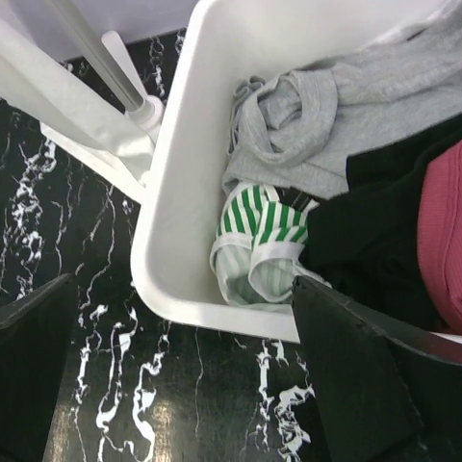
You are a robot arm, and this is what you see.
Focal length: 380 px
Q: In this picture, the fabric @ <455, 199> is left of the gripper or right?
A: right
Q: How much distance separates the camera from the fabric @ <455, 199>? (Unit: meters)
A: 0.197
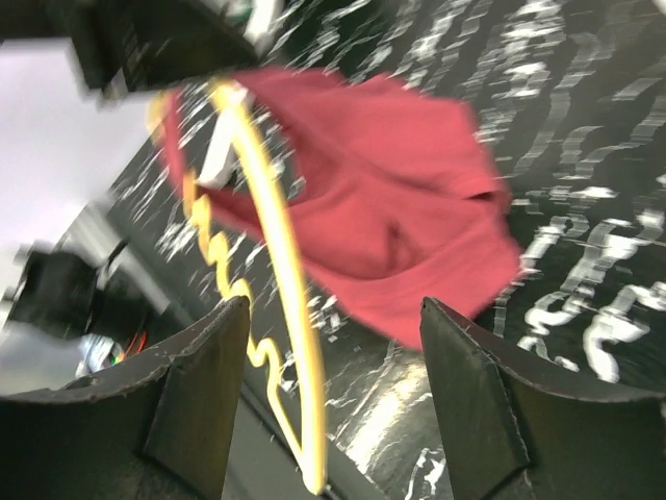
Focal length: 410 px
Q: In this picture, the fabric @ <401, 207> is left of the gripper or right?
A: right
Q: How much distance separates the camera from the fabric @ <401, 207>? (Unit: meters)
A: 0.350
